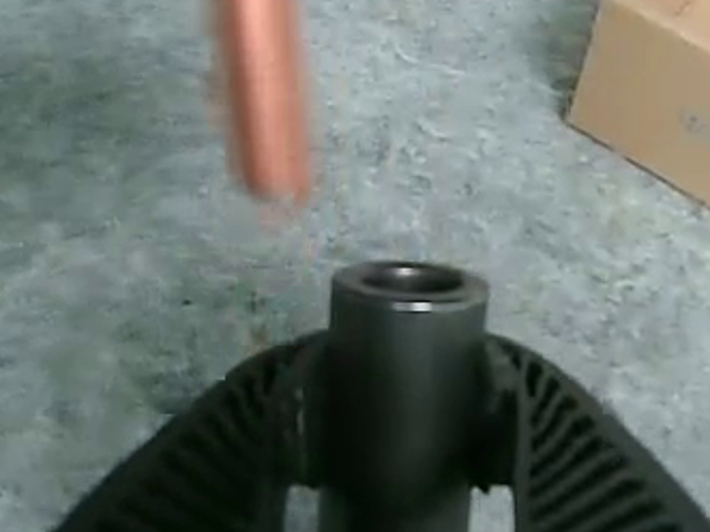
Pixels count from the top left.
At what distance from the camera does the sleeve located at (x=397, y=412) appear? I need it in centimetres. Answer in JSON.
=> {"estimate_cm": 12}
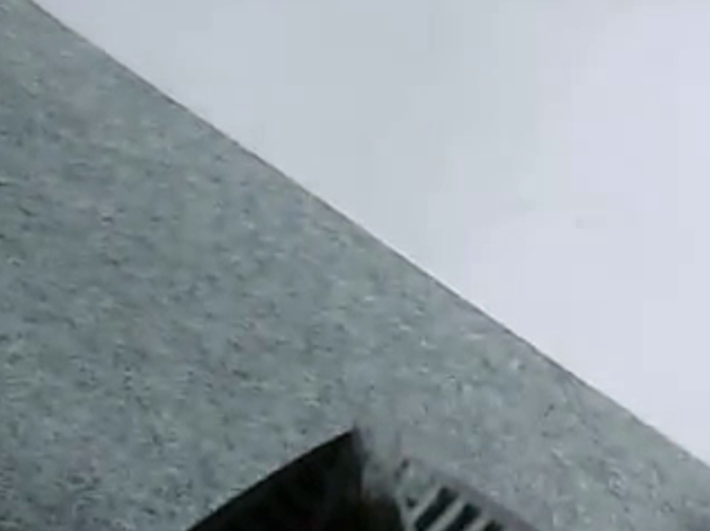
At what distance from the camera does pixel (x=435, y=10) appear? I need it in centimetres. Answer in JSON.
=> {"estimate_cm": 48}
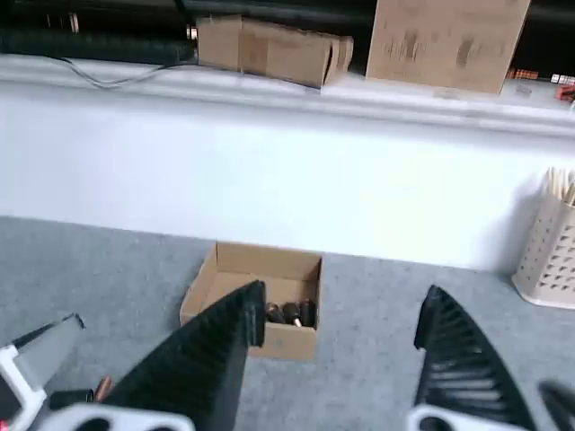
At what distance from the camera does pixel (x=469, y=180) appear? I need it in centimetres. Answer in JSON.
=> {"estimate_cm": 59}
